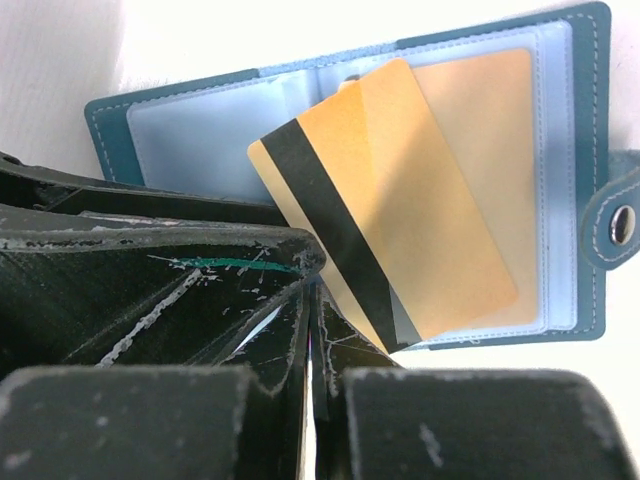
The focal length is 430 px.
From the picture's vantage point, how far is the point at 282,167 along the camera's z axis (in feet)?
0.443

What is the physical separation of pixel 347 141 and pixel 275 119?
25mm

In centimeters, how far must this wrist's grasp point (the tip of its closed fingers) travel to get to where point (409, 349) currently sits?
4.3

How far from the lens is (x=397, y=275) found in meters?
0.142

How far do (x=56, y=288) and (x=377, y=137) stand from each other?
9.3 centimetres

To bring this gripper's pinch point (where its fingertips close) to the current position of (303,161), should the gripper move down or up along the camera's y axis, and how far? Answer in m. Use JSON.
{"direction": "up", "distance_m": 0.042}

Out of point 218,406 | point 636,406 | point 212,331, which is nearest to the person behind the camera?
point 218,406

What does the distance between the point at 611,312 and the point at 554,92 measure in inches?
3.09

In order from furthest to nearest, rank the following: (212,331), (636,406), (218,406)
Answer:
(636,406) → (212,331) → (218,406)

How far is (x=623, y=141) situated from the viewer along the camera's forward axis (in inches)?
5.22

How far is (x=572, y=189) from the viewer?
0.131 m

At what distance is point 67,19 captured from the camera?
0.452ft

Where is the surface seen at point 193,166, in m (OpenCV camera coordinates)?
(-0.042, -0.024, 0.143)

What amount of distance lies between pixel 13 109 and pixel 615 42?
19.4 centimetres

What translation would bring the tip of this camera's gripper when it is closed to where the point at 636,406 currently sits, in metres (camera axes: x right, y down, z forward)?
(0.119, 0.043, 0.008)

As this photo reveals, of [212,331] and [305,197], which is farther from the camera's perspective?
[305,197]

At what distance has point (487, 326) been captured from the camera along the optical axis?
14.8 cm

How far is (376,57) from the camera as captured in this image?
5.13 inches

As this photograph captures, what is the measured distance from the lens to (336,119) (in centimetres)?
13.0

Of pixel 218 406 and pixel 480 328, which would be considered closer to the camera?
pixel 218 406

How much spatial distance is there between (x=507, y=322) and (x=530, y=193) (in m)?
0.045

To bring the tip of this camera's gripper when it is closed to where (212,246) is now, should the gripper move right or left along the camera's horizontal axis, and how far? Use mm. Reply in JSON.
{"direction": "left", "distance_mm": 23}

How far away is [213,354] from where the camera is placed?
11.3cm

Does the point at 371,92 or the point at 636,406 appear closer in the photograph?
the point at 371,92

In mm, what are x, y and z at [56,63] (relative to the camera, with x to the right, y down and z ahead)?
(-88, -59, 142)

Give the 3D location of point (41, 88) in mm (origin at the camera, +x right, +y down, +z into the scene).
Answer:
(-95, -52, 145)

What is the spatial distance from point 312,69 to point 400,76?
1.09 inches
